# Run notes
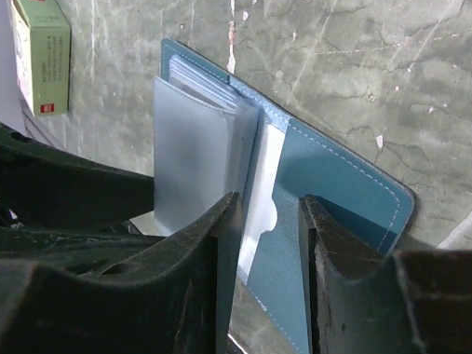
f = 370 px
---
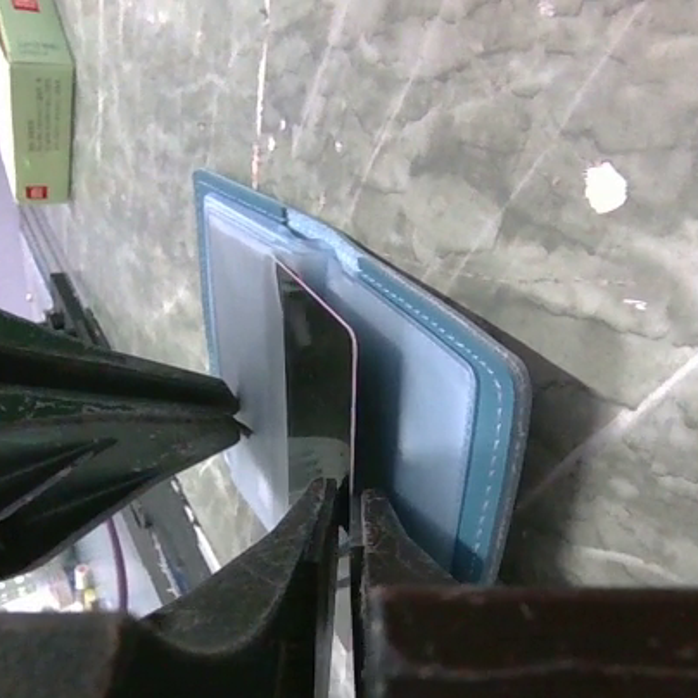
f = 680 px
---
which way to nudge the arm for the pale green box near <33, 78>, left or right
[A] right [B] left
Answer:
[B] left
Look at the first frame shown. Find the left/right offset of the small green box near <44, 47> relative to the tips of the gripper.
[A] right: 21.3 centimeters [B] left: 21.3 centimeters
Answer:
[B] left: 21.3 centimeters
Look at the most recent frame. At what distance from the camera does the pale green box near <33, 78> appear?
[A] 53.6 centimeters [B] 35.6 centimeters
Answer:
[B] 35.6 centimeters
